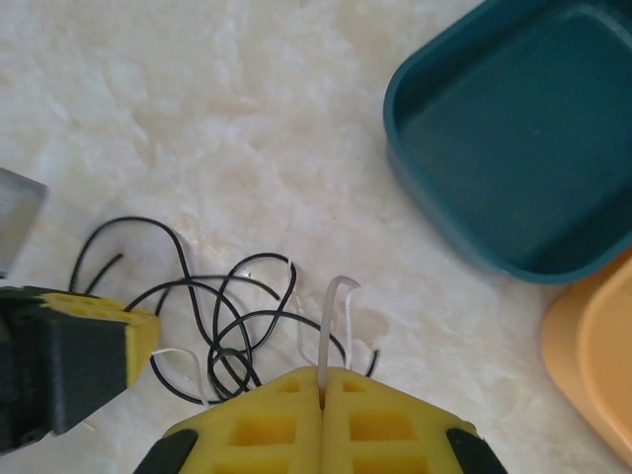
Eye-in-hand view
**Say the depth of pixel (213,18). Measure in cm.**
31.6 centimetres

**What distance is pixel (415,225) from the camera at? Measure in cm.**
28.4 centimetres

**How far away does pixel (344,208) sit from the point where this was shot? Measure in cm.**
28.7 centimetres

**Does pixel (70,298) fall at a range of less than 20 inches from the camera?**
yes

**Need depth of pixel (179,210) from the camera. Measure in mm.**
289 millimetres

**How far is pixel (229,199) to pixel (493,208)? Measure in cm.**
19.4 centimetres

